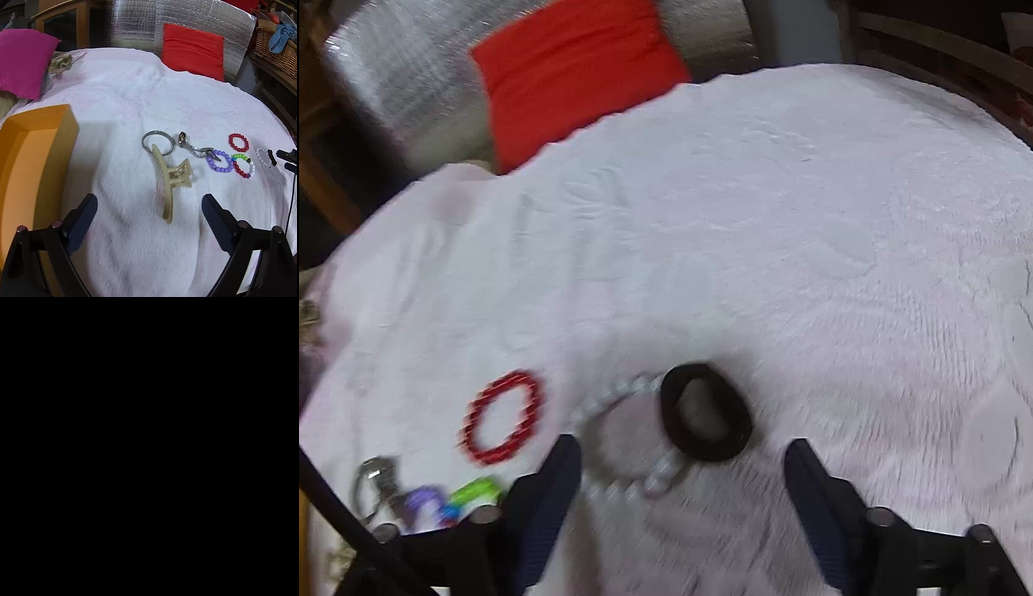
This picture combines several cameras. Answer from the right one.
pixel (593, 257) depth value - 0.274 m
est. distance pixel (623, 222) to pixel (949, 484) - 0.272 m
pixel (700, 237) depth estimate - 0.248 m
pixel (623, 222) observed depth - 0.292 m
